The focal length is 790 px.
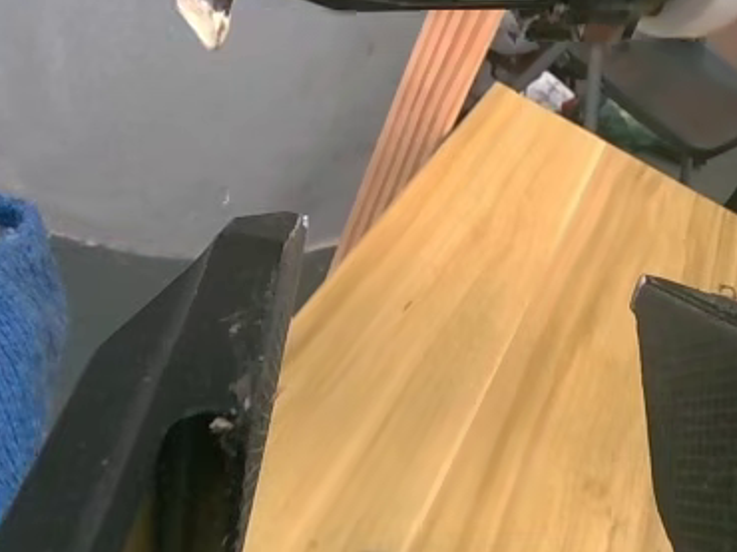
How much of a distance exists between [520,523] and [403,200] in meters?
0.236

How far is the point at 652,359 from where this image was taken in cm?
9.6

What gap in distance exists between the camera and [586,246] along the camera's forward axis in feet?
1.646

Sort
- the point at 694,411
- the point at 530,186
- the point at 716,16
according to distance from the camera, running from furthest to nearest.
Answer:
the point at 530,186 → the point at 716,16 → the point at 694,411

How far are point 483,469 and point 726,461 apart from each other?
314mm

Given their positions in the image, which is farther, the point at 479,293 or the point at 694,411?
the point at 479,293

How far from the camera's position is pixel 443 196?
530 mm

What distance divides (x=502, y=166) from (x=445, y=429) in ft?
0.770

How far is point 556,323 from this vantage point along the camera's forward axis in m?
0.451

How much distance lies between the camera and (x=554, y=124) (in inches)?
23.59

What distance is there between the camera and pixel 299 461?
37.5 cm

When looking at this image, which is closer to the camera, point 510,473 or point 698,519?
point 698,519

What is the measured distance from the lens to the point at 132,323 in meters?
0.073

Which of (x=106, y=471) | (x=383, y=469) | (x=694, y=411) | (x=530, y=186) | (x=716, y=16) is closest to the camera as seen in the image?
(x=106, y=471)

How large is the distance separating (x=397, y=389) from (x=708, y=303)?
33.1 cm

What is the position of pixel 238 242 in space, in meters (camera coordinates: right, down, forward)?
(-0.014, -0.004, 0.083)

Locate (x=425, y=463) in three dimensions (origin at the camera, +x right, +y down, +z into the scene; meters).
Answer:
(0.028, 0.090, 0.379)

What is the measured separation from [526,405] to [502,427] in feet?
0.067

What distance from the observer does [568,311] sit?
458mm

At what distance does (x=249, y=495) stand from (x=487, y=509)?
0.312 meters

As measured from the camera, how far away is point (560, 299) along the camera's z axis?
0.466 meters

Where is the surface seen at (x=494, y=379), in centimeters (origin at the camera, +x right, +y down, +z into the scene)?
(6.9, 5.6, 41.9)

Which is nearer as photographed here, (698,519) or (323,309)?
(698,519)
